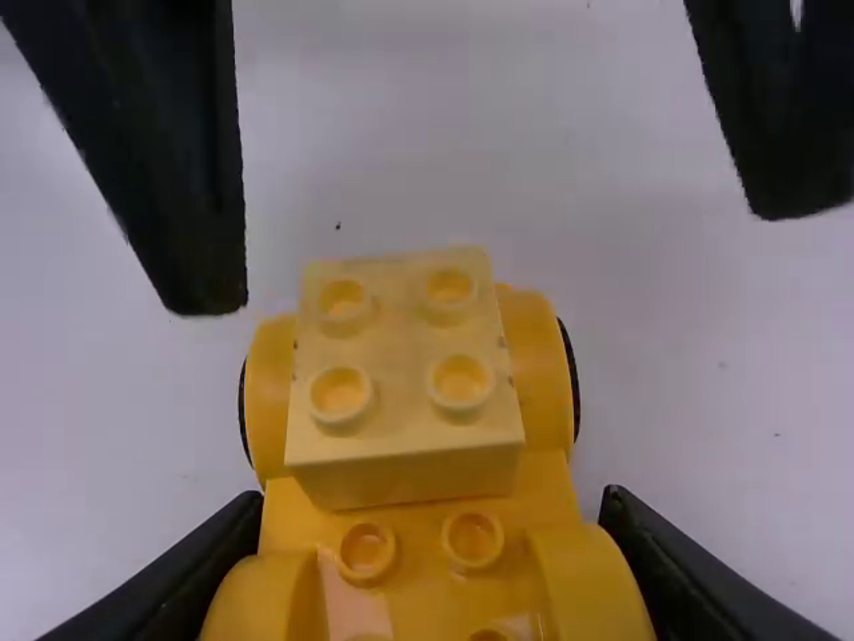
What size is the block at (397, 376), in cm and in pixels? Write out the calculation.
Physical size: about 4.0 cm
Edges: (387, 256), (409, 501)
Apparent size = sqrt((409 - 387)^2 + (501 - 256)^2) = 246 px
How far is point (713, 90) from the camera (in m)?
0.065
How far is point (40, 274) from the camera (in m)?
0.155
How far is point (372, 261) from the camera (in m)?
0.090
